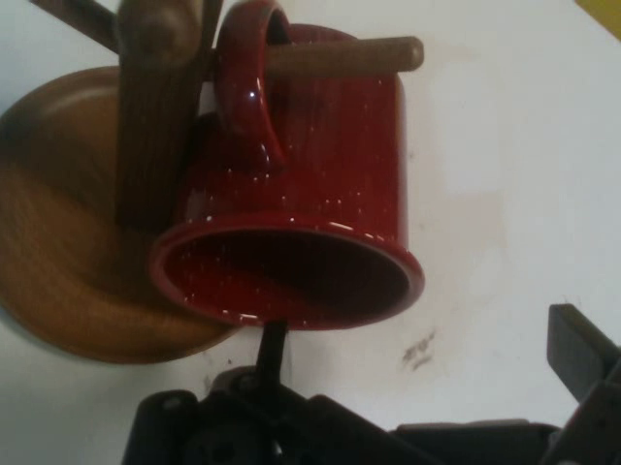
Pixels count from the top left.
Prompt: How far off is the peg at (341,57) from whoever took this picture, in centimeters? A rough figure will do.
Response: 16

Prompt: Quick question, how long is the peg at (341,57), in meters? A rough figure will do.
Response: 0.04

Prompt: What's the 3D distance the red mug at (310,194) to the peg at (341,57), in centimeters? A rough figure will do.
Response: 4

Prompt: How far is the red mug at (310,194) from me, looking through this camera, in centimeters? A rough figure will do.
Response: 18

